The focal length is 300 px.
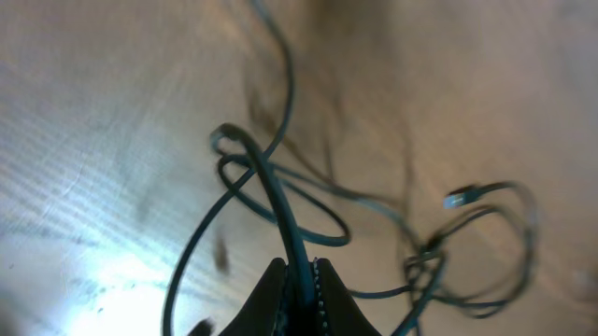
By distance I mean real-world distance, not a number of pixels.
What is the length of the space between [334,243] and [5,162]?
248 mm

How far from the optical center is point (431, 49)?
269 mm

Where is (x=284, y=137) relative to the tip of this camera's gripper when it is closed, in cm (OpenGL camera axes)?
(-1.3, 5.8, -15.1)

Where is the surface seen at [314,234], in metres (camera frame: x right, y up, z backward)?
(0.011, -0.059, -0.268)

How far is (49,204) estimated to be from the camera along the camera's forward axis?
20.8 centimetres

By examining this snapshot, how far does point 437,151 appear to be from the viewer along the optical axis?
290 millimetres

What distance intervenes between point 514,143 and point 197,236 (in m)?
0.325

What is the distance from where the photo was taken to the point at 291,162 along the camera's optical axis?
251 millimetres

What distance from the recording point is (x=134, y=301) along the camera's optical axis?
9.28 inches

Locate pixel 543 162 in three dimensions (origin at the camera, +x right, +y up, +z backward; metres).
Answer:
(0.267, 0.006, -0.332)

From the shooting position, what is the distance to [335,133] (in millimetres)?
258

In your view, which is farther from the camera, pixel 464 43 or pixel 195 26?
pixel 464 43

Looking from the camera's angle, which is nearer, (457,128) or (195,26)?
(195,26)

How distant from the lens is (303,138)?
9.86 inches

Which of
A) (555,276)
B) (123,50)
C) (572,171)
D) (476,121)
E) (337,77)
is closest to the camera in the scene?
(123,50)

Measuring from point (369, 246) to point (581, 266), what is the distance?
0.309 meters

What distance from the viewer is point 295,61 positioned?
0.781ft

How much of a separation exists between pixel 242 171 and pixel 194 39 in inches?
4.02

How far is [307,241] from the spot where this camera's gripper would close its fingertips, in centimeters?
17.5

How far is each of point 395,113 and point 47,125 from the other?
10.38 inches

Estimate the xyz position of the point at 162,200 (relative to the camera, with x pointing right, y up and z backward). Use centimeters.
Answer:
(-10.5, -2.4, -22.8)

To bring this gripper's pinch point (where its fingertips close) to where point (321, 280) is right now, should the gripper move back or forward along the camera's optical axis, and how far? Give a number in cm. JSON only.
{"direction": "back", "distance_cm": 1.8}

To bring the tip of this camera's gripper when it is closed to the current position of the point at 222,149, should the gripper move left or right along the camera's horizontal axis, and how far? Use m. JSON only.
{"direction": "left", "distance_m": 0.060}

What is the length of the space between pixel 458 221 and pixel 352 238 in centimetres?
11.9

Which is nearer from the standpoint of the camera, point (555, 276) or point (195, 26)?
point (195, 26)

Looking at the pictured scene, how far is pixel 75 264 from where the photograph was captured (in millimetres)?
219

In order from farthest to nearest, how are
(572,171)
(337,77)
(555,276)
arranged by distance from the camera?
(555,276) → (572,171) → (337,77)
